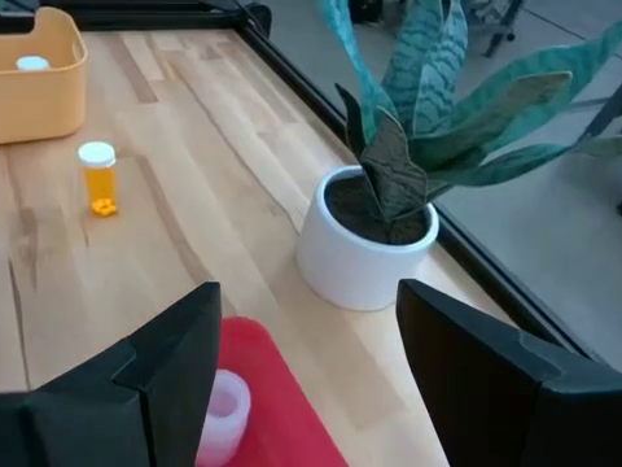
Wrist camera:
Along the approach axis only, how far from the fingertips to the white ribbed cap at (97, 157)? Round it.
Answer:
22 cm forward.
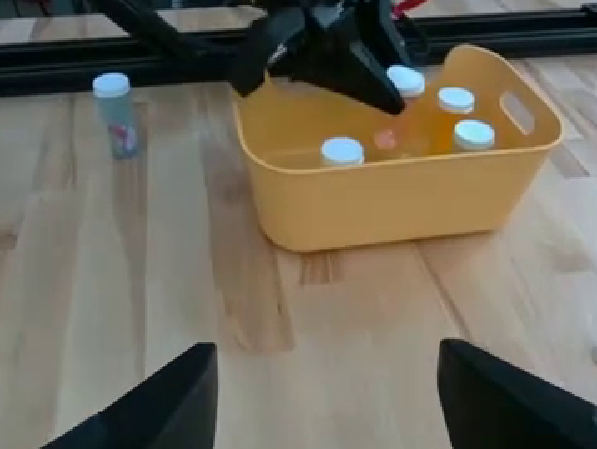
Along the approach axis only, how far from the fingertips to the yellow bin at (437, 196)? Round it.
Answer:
23 cm forward.
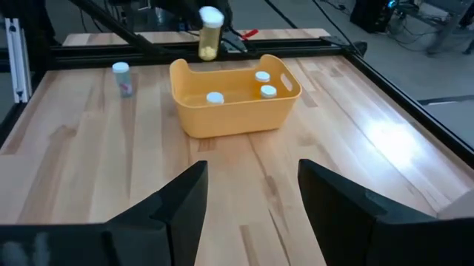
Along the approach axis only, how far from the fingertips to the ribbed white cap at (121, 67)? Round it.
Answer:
34 cm forward.
